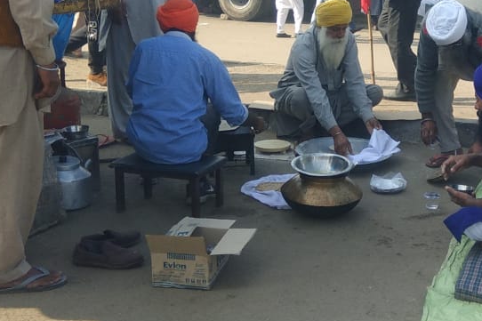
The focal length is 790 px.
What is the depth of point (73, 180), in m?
4.68
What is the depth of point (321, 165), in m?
4.90
